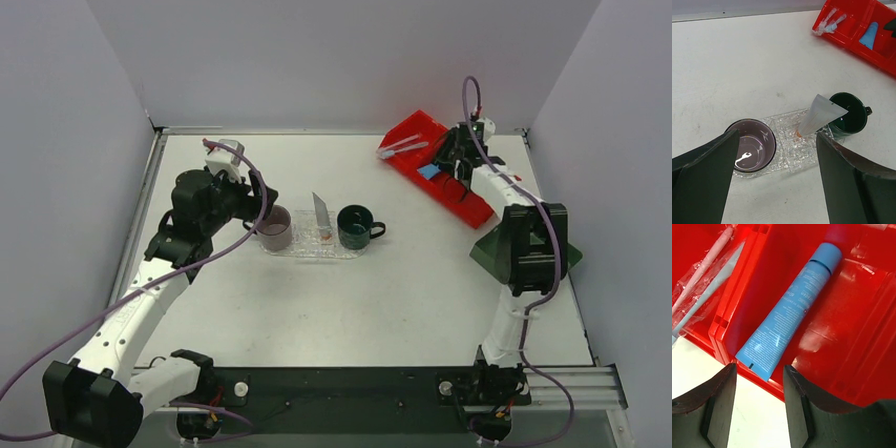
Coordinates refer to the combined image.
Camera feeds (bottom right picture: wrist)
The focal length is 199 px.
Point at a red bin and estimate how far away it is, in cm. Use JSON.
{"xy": [854, 324], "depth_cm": 21.3}
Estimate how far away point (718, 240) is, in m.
0.258
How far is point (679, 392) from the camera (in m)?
0.310
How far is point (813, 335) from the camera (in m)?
0.229
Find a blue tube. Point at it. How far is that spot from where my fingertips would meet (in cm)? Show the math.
Where the fingertips would meet: pixel (758, 368), depth: about 14.9 cm
Blue tube: pixel (791, 309), depth: about 20.3 cm
Forward = object depth - fingertip depth = 20.3 - 14.9 = 5.4 cm
Right of the fingertips: about 3.2 cm
Down from the fingertips: about -5.4 cm
Distance = sqrt(forward^2 + right^2 + down^2) = sqrt(5.4^2 + 3.2^2 + (-5.4)^2) = 8.3 cm
